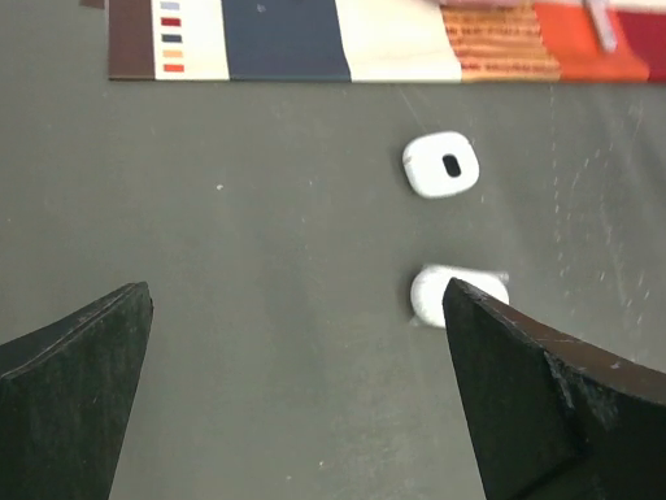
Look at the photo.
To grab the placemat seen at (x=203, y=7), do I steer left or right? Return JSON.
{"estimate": "left"}
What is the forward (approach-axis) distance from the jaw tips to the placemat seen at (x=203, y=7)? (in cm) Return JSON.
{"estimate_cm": 29.0}
